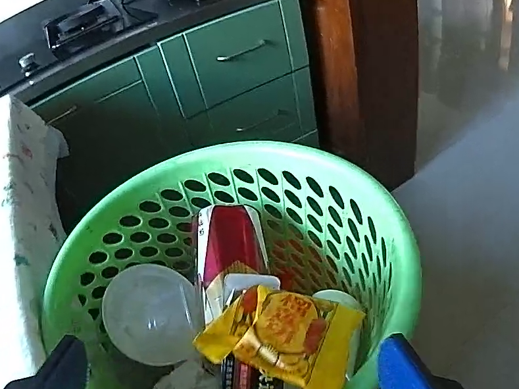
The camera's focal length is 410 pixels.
Prompt: For my lab report, what is the width of the yellow snack packet in cm? Number only.
Response: 7.5

Prompt: Camera-to-yellow snack packet range in cm? Number only.
Response: 21.2

Prompt: For this image, determine the depth of the green basket. Report lengths in cm. Number only.
Response: 34.9

